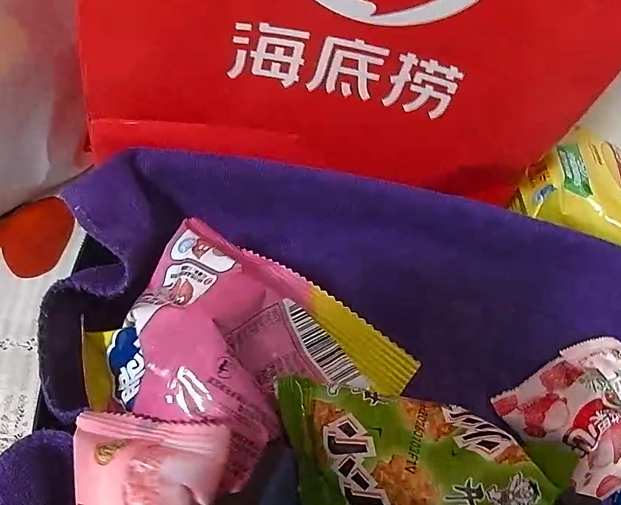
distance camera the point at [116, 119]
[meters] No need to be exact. around 0.19 m
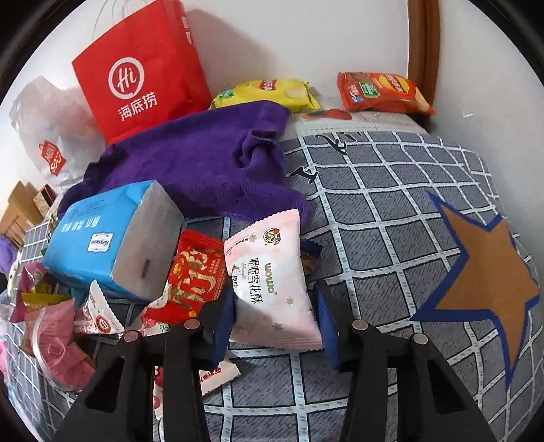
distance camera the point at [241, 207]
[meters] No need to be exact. around 0.16 m
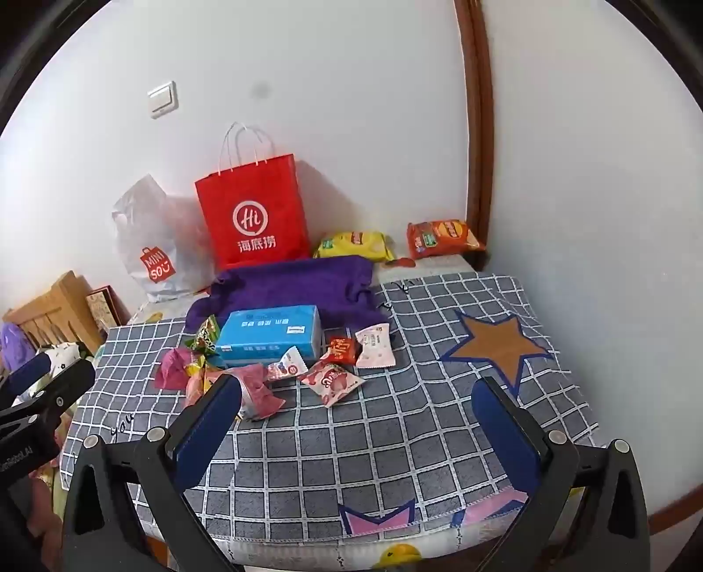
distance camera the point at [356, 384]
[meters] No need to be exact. around 0.35 m
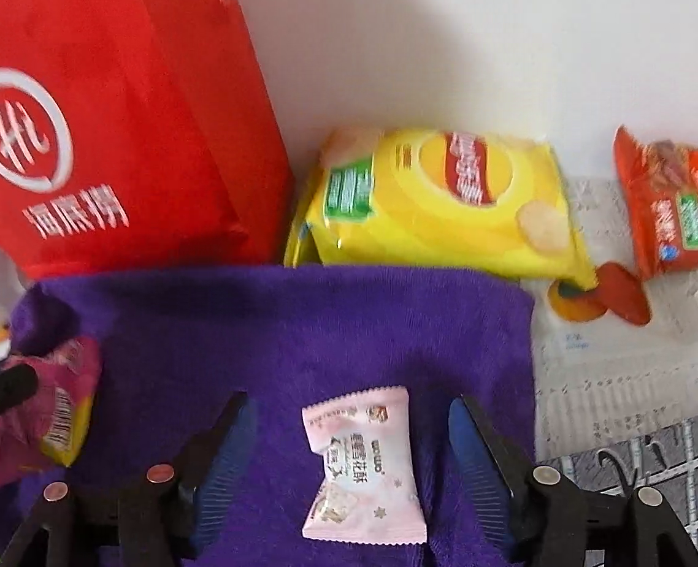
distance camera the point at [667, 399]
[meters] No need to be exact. around 0.15 m
